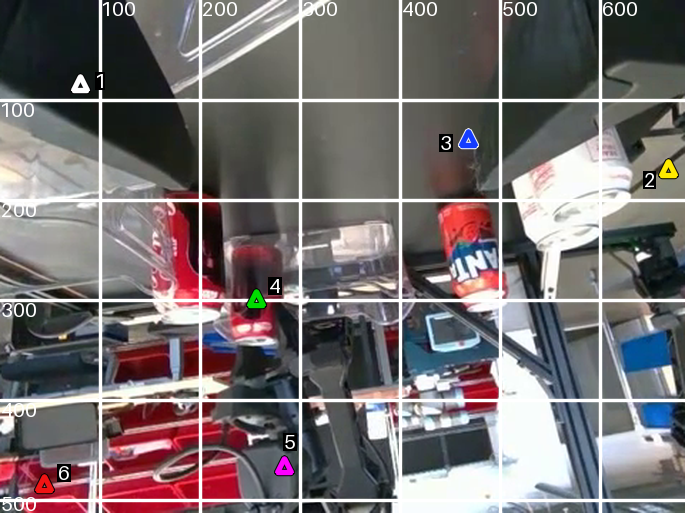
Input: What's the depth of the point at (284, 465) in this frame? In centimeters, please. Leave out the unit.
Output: 47
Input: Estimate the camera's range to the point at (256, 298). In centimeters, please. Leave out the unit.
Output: 55
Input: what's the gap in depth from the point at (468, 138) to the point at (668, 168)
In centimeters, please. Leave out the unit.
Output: 198
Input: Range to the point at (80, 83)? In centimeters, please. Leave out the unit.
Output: 8
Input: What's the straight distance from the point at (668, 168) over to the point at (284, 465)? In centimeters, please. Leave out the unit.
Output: 279
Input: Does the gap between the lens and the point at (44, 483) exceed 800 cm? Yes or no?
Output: no
